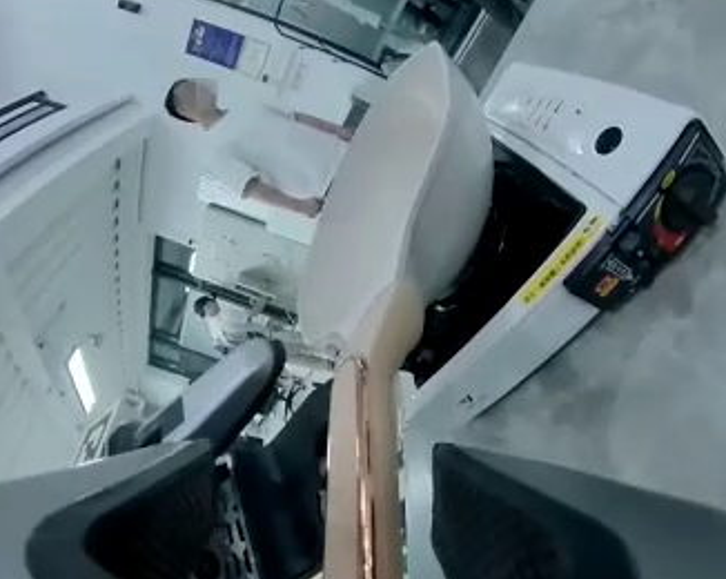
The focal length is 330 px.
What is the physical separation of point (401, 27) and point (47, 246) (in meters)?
3.030

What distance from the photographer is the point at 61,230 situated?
189.7cm

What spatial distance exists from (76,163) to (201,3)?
4.685 ft

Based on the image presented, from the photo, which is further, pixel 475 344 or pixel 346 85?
pixel 346 85

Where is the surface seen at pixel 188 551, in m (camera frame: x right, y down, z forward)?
(-0.043, 0.068, 0.066)

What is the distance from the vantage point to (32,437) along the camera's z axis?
6.411ft

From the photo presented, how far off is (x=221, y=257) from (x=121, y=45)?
1.930 meters

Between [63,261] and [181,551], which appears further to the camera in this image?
[63,261]

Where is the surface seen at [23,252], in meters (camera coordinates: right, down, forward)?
(-2.205, -0.245, 1.549)

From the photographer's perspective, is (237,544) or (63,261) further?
(63,261)

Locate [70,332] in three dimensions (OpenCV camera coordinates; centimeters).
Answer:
(-262.5, 40.5, 235.8)

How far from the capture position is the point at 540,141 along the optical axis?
0.256 meters

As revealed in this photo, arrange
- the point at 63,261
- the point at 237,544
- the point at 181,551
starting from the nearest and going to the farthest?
the point at 181,551 < the point at 237,544 < the point at 63,261

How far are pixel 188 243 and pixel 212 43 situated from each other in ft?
5.973

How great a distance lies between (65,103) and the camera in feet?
6.504

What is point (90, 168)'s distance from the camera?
169.1 cm

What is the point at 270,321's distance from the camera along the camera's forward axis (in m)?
3.052

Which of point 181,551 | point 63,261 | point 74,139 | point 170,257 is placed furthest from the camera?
point 170,257

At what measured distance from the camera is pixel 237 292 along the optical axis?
9.822ft

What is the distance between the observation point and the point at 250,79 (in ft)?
7.020

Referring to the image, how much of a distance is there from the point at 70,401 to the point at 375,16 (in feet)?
13.917

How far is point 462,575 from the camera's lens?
0.235ft

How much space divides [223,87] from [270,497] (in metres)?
2.749
